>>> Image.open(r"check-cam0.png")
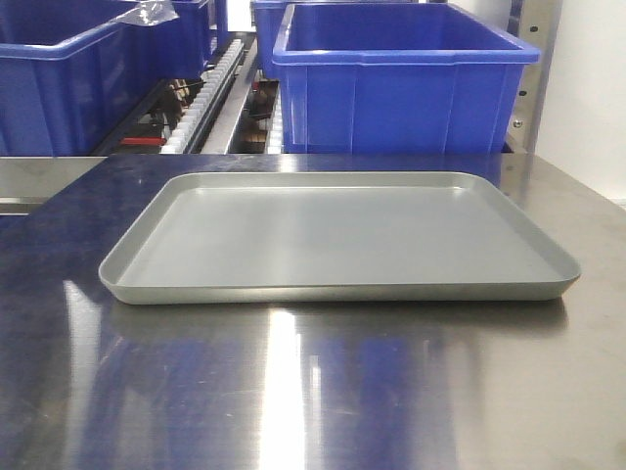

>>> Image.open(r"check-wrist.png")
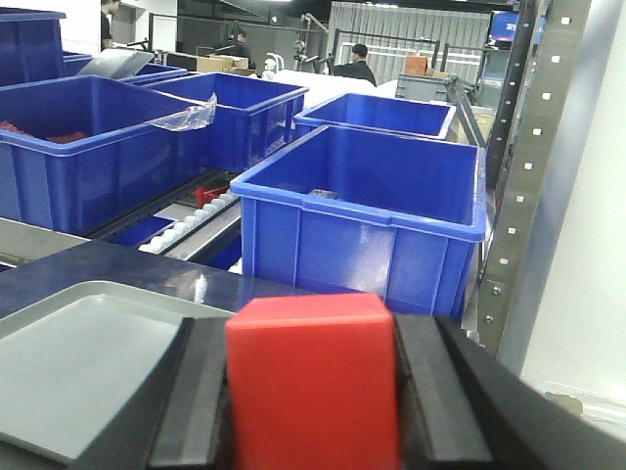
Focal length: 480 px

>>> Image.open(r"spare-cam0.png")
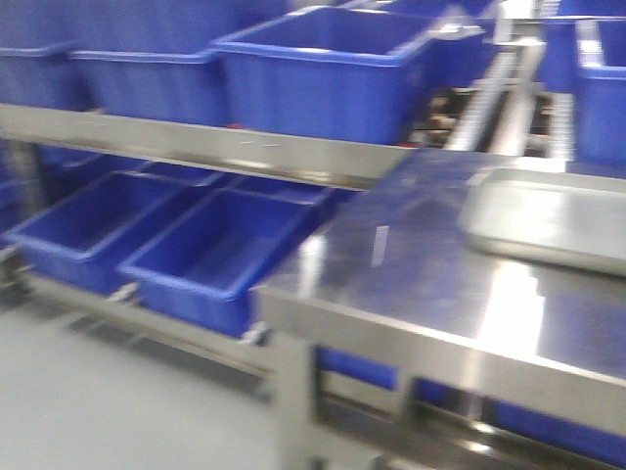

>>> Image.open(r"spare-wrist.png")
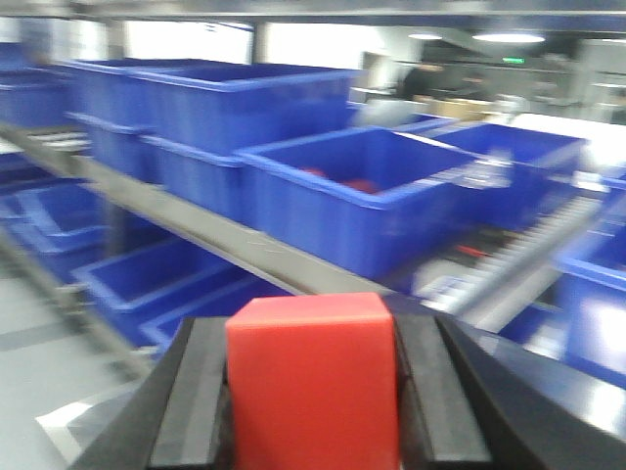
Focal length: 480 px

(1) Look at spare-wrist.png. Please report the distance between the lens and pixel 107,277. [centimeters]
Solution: 151.1 centimetres.
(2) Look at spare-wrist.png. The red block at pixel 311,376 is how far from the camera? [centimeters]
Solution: It's roughly 9.5 centimetres from the lens.
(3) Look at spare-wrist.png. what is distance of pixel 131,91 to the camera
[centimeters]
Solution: Estimated at 121.2 centimetres.
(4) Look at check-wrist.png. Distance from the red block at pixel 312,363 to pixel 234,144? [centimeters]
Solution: Estimated: 117.9 centimetres.
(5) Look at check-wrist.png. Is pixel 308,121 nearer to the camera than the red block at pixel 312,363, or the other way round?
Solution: The red block at pixel 312,363 is in front.
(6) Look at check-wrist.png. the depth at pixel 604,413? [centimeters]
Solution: Roughly 80.5 centimetres from the viewpoint.
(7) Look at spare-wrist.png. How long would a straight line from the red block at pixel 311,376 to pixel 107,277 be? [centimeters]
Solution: Around 156.0 centimetres, point to point.
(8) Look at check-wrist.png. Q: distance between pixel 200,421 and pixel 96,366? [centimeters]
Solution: Around 48.1 centimetres.
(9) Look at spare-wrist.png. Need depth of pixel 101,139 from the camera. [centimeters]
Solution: Depth: 146.4 centimetres.
